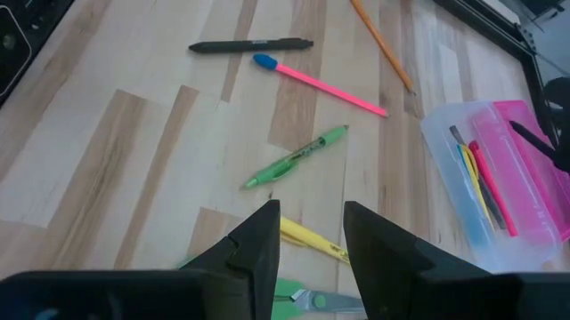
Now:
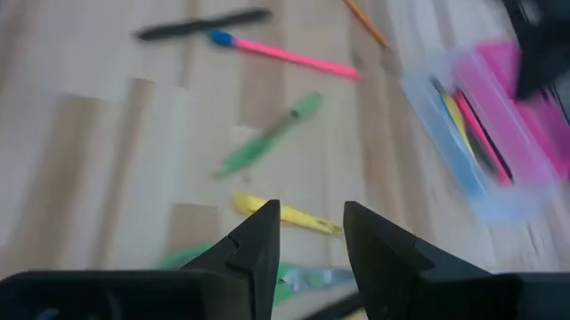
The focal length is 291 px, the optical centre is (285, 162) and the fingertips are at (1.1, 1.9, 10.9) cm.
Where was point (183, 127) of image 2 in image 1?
[219, 138]
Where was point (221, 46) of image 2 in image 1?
[264, 69]
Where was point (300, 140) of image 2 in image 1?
[324, 167]
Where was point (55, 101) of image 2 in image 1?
[110, 97]
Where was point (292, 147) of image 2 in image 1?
[316, 172]
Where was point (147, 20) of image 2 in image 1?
[203, 37]
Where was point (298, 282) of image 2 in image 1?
[309, 302]
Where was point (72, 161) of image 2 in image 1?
[116, 155]
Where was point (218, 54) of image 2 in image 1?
[261, 76]
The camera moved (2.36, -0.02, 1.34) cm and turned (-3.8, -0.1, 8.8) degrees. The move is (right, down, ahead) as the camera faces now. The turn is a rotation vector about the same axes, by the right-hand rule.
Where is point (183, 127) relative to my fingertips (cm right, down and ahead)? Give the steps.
In image 1: (219, 138)
Lens distortion: small
Without the rotation = (219, 138) rotated by (3.8, 0.1, -8.8) degrees = (215, 129)
Disparity in x = 215 - 183 = 32 px
Pixels from centre = 215 - 285 = -70 px
Depth = (focal length · move right - pixels from centre · move ahead) / disparity = (291 · 2.36 - (-70) · 1.34) / 32 = (686.76 - (-93.8)) / 32 = 780.56 / 32 = 24.4 cm
Right of the camera = (x - centre x) · depth / focal length = (183 - 285) · 24.4 / 291 = -8.6 cm
Down from the camera = (y - centre y) · depth / focal length = (127 - 162) · 24.4 / 291 = -2.9 cm
From the fingertips = (right, down, depth) - fingertips = (-8.6, -2.9, 24.4) - (1.1, 1.9, 10.9) = (-9.7, -4.8, 13.5) cm
Between the fingers? no
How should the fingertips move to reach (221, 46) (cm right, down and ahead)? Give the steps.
In image 1: (264, 69)
Lens distortion: small
Without the rotation = (264, 69) rotated by (3.8, 0.1, -8.8) degrees = (248, 52)
Disparity in x = 248 - 221 = 27 px
Pixels from centre = 248 - 285 = -37 px
Depth = (focal length · move right - pixels from centre · move ahead) / disparity = (291 · 2.36 - (-37) · 1.34) / 27 = (686.76 - (-49.58)) / 27 = 736.34 / 27 = 27.3 cm
Right of the camera ≈ -6.1 cm
Down from the camera ≈ -11.0 cm
From the fingertips = (right, down, depth) - fingertips = (-6.1, -11.0, 27.3) - (1.1, 1.9, 10.9) = (-7.2, -12.9, 16.4) cm
Between the fingers? no
